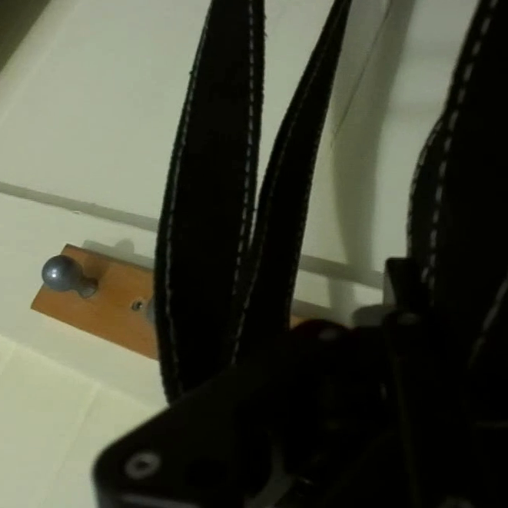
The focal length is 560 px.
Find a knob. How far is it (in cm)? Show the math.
Pixel: (63, 277)
Endpoints: (44, 265), (95, 290)
Span in the image = √((95 − 44)² + (290 − 265)²) = 57 px
True span ≈ 3.0 cm
Depth = focal length × true span / span in the image = 560 × 3.0 / 57 = 29.5 cm
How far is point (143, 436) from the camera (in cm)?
8.9
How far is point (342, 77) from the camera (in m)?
0.362
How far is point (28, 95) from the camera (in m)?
0.499
